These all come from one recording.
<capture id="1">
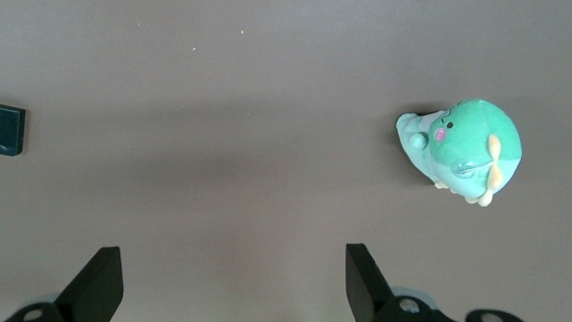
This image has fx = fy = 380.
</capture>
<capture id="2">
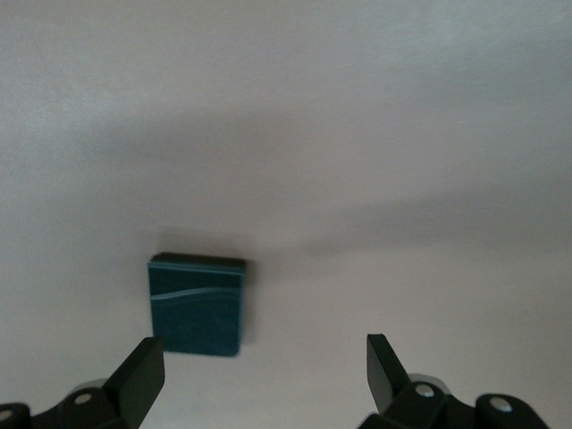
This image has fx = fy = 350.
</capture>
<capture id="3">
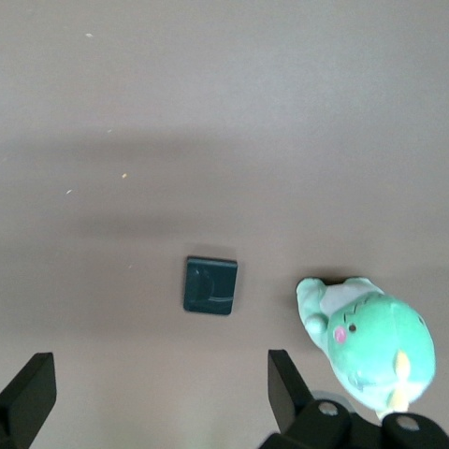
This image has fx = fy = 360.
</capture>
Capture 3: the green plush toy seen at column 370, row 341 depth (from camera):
35.7 cm
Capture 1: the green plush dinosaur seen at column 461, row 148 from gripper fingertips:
38.8 cm
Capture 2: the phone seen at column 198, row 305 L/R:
left
